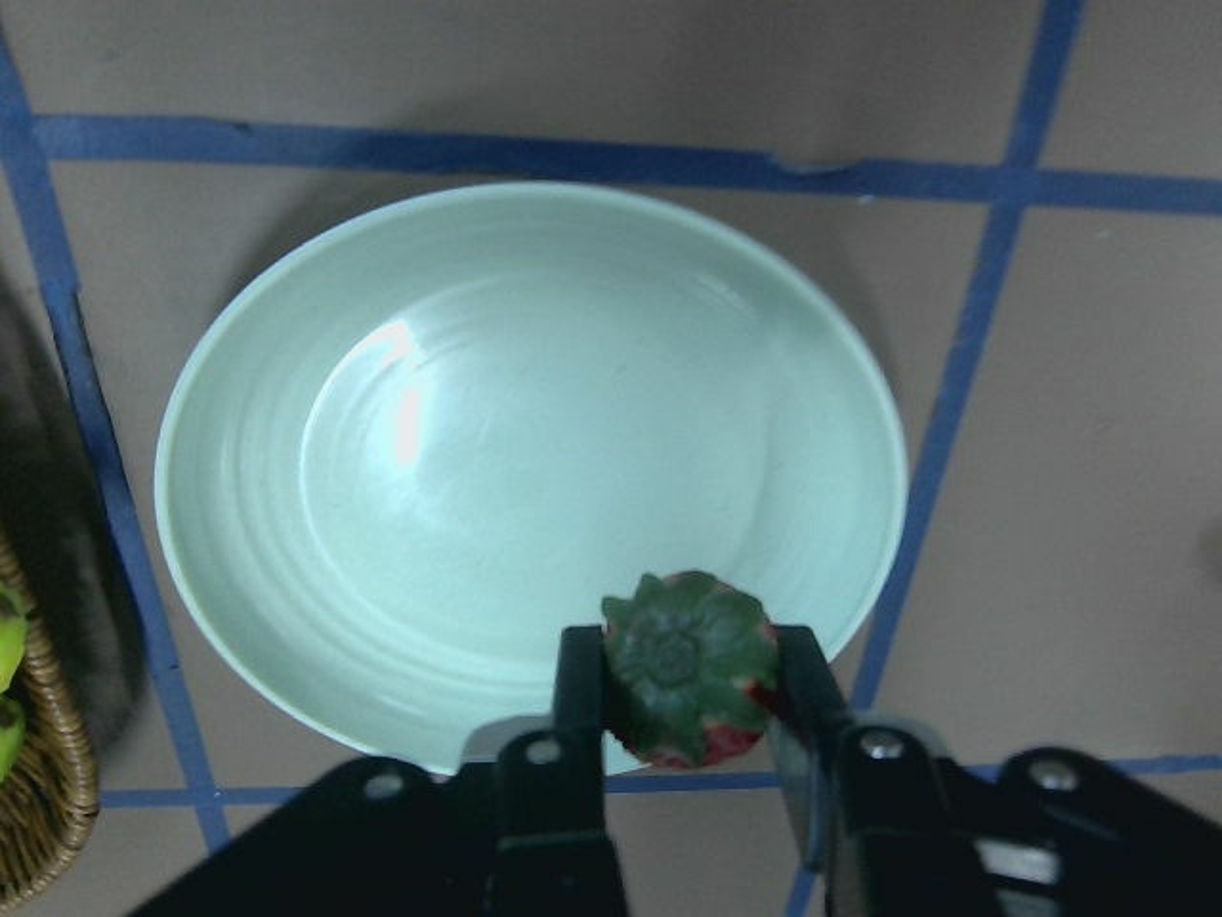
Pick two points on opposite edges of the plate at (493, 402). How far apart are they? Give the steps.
True span ≈ 18.6 cm
Edge pixels: (168, 566), (867, 351)
Apparent span = √((867 - 168)² + (566 - 351)²) = 731 px
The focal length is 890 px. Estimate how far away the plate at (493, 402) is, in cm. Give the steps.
Depth = focal length · true span / apparent span = 890 · 18.6 / 731 = 22.6 cm
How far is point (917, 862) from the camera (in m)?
0.081
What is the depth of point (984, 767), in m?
0.360
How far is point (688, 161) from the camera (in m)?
0.217
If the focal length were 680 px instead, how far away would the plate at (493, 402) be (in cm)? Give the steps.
Depth = focal length · true span / apparent span = 680 · 18.6 / 731 = 17.3 cm
